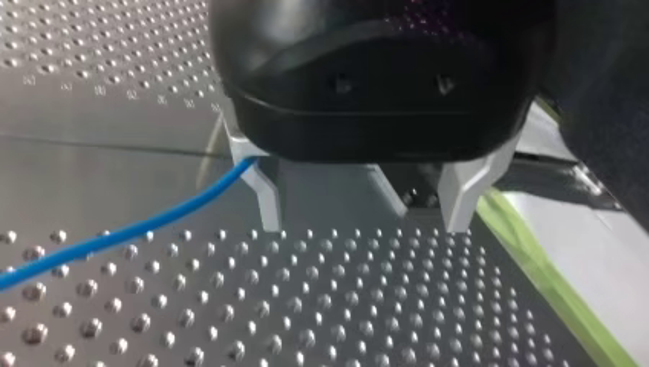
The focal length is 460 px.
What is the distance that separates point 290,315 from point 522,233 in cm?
26.9

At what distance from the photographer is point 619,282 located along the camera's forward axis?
45.5 centimetres

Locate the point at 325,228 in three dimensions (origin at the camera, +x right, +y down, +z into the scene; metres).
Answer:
(-0.003, 0.021, 0.312)

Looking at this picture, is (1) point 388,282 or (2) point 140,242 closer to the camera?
(2) point 140,242

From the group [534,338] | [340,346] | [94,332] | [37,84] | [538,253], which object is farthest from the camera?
[538,253]

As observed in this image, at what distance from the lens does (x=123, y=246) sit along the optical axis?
9.13 inches

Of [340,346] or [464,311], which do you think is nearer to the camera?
[340,346]

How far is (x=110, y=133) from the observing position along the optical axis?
0.934ft

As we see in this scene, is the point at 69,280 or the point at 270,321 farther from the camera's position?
the point at 270,321

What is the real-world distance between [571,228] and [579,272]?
7.6cm

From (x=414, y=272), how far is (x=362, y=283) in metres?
0.049

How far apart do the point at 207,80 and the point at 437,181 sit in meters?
0.219

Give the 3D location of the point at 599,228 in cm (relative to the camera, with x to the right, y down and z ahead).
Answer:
(30.3, 3.5, 52.6)

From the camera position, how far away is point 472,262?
0.363m

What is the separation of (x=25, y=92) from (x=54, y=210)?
0.095m

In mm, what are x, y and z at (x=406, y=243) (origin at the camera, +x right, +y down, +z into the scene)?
(56, 34, 340)

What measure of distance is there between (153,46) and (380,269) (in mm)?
253

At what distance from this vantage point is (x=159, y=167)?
283 mm

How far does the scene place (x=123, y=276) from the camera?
8.69 inches

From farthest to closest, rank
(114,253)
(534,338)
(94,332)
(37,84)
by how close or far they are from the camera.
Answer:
(534,338), (37,84), (114,253), (94,332)

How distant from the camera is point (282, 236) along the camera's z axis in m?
0.286

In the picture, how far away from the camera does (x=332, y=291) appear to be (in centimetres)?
27.4

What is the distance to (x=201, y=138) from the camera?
32.0cm
